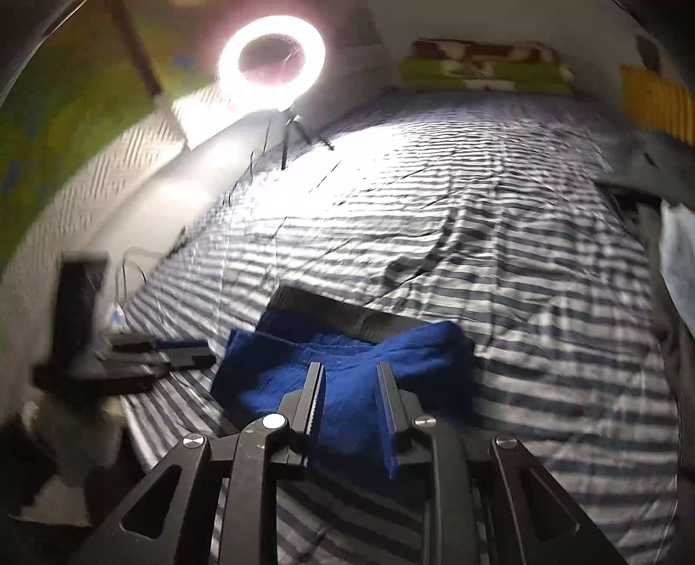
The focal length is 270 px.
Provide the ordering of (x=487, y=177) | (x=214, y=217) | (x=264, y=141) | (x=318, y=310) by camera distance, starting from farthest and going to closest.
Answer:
(x=264, y=141) > (x=214, y=217) > (x=487, y=177) > (x=318, y=310)

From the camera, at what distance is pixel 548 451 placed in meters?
0.124

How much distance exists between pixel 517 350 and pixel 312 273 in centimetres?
24.7

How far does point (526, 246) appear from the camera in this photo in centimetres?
24.1

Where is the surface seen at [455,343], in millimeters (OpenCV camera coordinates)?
(70, 30, 166)

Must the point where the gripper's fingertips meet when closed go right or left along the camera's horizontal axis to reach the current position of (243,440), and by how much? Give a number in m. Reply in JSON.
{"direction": "left", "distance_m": 0.032}

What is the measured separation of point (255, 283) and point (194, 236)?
1.311 ft

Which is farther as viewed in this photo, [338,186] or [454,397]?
[338,186]

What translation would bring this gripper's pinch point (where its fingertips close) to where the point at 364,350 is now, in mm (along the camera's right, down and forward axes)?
(13, 8, 96)

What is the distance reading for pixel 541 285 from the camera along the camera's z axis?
8.18 inches

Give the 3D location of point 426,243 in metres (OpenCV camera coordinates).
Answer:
(0.090, -0.065, 0.296)

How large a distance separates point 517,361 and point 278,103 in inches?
31.58

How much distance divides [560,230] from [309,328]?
307 mm

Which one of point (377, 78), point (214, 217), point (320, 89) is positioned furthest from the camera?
point (377, 78)

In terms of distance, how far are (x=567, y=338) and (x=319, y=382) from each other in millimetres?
205

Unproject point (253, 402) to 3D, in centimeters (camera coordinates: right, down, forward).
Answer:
(-8.2, 9.0, 21.0)

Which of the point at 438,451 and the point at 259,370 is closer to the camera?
the point at 438,451

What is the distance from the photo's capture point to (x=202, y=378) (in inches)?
11.13

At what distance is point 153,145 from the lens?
48.1 centimetres

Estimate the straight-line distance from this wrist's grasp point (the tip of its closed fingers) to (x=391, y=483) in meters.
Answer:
0.099

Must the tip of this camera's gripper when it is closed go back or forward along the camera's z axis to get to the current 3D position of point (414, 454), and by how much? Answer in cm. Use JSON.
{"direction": "back", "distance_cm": 6.1}

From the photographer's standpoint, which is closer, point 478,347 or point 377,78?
point 478,347

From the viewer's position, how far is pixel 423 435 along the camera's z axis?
0.071 meters

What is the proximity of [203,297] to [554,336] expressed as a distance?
47.4 centimetres

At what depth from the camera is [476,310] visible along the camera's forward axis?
22.0 cm

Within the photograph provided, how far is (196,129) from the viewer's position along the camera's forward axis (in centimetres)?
55.5

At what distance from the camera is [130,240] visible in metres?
0.534
